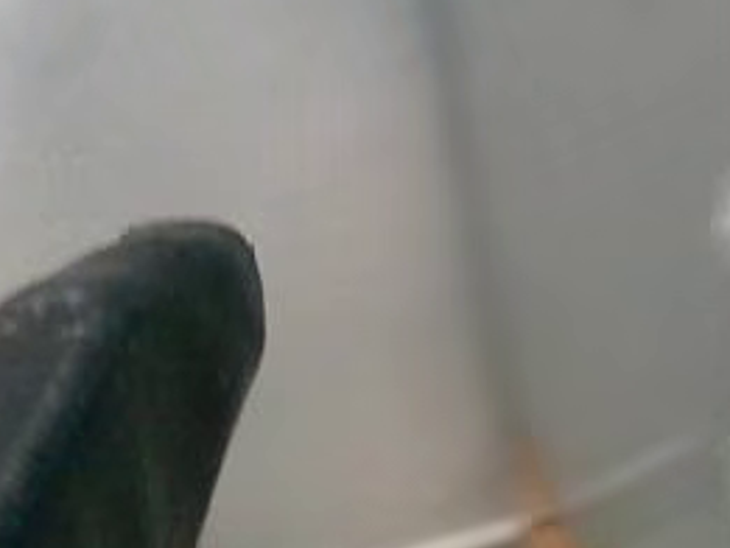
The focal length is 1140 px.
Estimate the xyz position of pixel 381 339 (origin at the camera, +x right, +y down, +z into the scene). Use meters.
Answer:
(0.015, 0.051, 0.900)

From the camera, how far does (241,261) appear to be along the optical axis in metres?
0.102

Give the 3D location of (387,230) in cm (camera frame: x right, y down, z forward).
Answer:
(1.8, -3.2, 85.2)

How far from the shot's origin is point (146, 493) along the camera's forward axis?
0.258ft

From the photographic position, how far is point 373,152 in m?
0.821

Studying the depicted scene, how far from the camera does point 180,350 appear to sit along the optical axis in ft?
0.277

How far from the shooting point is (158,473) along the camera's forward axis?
0.264 ft

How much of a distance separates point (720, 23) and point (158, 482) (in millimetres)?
305

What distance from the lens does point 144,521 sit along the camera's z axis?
7.8 centimetres

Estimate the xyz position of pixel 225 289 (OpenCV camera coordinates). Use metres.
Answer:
(-0.011, 0.001, 0.096)

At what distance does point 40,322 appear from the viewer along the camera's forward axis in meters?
0.077

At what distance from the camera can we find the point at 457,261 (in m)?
0.872

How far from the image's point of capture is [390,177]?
833mm
